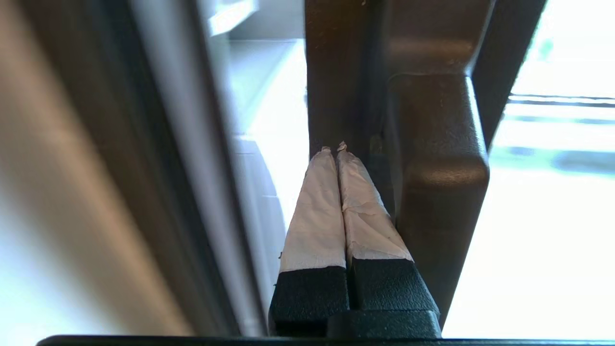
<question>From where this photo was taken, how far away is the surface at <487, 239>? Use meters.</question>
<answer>It's roughly 1.34 m from the lens.</answer>
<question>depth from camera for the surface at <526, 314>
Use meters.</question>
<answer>1.11 m or so.</answer>
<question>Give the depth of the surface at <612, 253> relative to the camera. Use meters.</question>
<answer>I'd estimate 1.23 m.</answer>
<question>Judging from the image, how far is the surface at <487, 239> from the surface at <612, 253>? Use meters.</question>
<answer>Just about 0.45 m.</answer>
